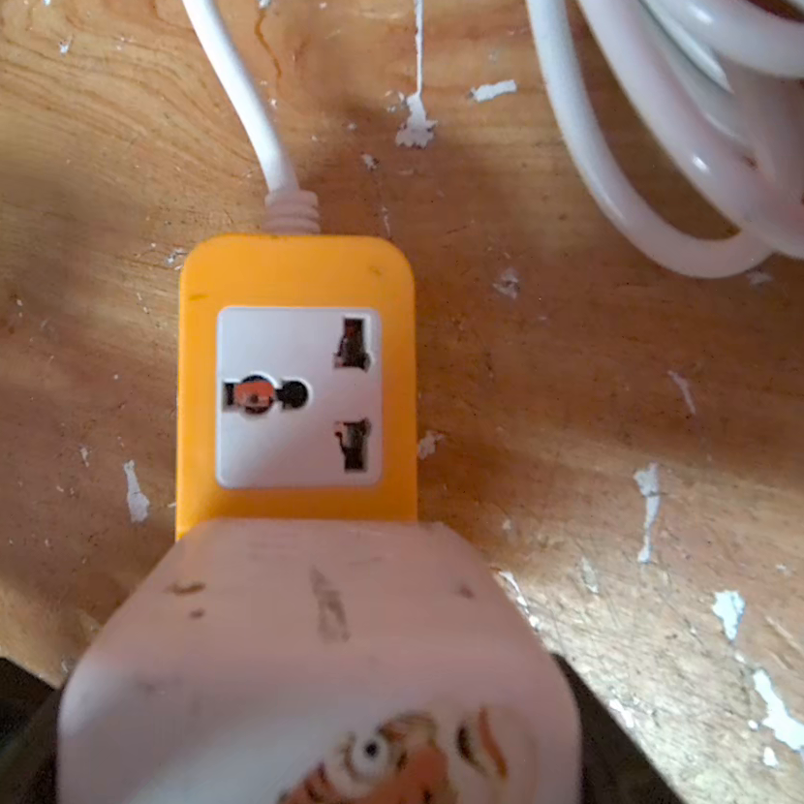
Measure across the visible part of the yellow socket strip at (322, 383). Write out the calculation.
Actual size ≈ 4.6 cm
Edges: (177, 385), (415, 383)
Size in the image = √((415 − 177)² + (385 − 383)²) = 238 px
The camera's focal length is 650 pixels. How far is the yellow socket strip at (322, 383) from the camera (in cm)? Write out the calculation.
Depth = focal length × actual size / size in the image = 650 × 4.6 / 238 = 12.6 cm
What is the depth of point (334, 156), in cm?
17.5
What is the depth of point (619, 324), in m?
0.146
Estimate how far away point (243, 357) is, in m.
0.125
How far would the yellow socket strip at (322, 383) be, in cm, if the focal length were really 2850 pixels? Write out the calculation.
Depth = focal length × actual size / size in the image = 2850 × 4.6 / 238 = 55.1 cm
